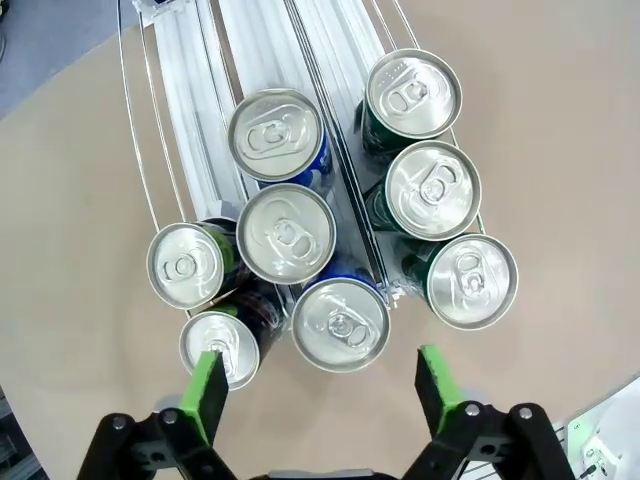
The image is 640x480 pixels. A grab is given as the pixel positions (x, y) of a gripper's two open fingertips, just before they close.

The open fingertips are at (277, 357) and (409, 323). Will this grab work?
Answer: No

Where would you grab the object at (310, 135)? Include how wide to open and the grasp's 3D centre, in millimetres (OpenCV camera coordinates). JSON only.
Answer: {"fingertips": [[236, 254], [353, 213]], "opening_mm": 74, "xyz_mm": [-17, -5, 211]}

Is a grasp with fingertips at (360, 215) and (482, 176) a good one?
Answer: Yes

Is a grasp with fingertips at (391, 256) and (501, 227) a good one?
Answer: Yes

